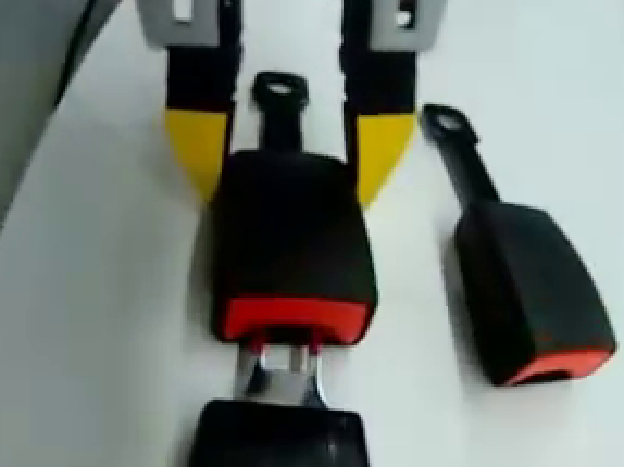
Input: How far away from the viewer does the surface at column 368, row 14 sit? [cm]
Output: 13.0 cm
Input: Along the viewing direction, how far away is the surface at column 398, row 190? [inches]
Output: 8.1 in
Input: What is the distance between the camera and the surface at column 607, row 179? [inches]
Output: 10.2 in
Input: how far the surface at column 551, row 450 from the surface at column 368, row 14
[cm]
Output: 16.4 cm
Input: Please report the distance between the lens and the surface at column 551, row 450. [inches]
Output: 5.7 in
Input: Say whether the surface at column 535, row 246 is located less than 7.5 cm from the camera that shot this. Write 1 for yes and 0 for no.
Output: 0
